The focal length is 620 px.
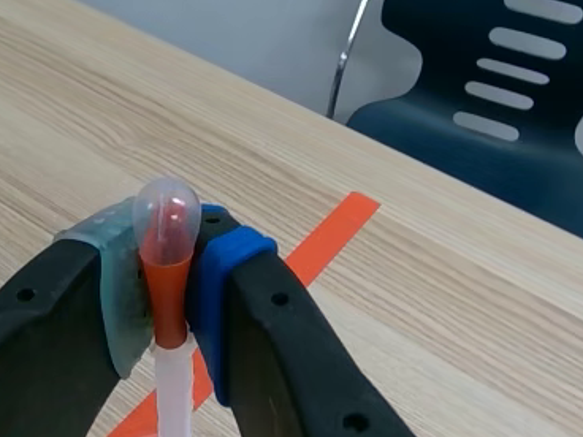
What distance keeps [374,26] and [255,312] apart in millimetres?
1040

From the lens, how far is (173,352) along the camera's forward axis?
11.9 cm

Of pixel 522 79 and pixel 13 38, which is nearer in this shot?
pixel 13 38

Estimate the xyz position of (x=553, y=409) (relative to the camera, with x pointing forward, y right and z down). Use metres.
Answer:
(0.307, 0.124, 0.091)

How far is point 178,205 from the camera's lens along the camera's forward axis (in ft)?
0.342

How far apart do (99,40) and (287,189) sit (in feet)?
0.722

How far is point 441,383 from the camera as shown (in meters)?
0.304

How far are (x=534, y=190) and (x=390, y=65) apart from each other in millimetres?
324

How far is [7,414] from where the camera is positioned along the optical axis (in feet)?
0.243

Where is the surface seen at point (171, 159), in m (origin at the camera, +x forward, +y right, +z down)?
(0.392, -0.077, -0.038)

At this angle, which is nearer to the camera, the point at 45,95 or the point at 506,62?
the point at 45,95

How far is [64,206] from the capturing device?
1.116ft

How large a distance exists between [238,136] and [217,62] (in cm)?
69.4

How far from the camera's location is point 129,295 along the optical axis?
10.9 centimetres

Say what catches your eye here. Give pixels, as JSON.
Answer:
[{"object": "clear dropper", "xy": [170, 376]}]

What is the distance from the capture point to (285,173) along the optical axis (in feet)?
1.324

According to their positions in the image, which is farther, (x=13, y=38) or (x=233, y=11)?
(x=233, y=11)

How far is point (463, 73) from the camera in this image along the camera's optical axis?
1.038 meters
